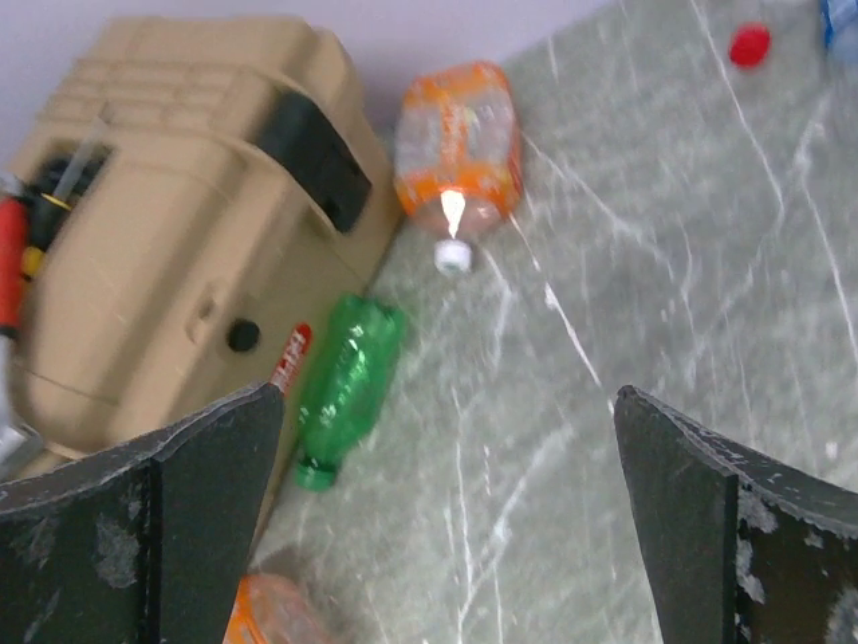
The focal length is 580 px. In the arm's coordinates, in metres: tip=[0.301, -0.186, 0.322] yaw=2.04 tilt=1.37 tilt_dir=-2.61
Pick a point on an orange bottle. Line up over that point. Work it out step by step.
Orange bottle: at (272, 616)
Going straight down, the gripper lands at: (575, 541)
Gap right in the image ≈ -0.204 m
Gap up in the image ≈ -0.051 m
Image right, in the arm's axes = (cos(yaw), sin(yaw)) = (cos(2.04), sin(2.04)) = (-0.452, 0.892)
Image up, in the arm's axes = (-sin(yaw), cos(yaw)) = (-0.892, -0.452)
Move = gap right * image right + gap up * image up = -0.204 * (-0.452, 0.892) + (-0.051) * (-0.892, -0.452) = (0.138, -0.159) m
New position = tip + move = (0.301, -0.186) + (0.138, -0.159) = (0.439, -0.345) m
Distance to move = sqrt(0.138^2 + (-0.159)^2) = 0.211 m
Lined up before the move (within 0.02 m)? 0.211 >= 0.02, so no
